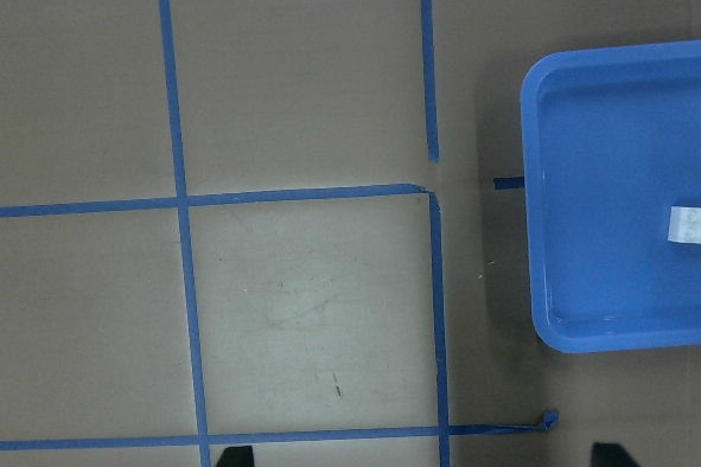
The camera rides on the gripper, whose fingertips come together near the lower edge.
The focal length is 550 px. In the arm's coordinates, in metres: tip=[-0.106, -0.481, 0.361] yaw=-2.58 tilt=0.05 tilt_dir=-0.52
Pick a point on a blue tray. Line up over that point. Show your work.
Blue tray: pixel (636, 132)
Where the gripper would land: (407, 286)
Gap right in the picture ≈ 0.213 m
Gap up in the picture ≈ 0.140 m
Picture right, in the arm's axes = (cos(yaw), sin(yaw)) = (cos(-2.58), sin(-2.58)) = (-0.846, -0.533)
Picture up, in the arm's axes = (-sin(yaw), cos(yaw)) = (0.533, -0.846)
Move = gap right × picture right + gap up × picture up = 0.213 × (-0.846, -0.533) + 0.140 × (0.533, -0.846) = (-0.106, -0.232) m
Goal = tip + move = (-0.106, -0.481) + (-0.106, -0.232) = (-0.212, -0.713) m
Distance to move = √((-0.106)² + (-0.232)²) = 0.255 m
Already lined up (within 0.02 m)? 0.255 ≥ 0.02, so no
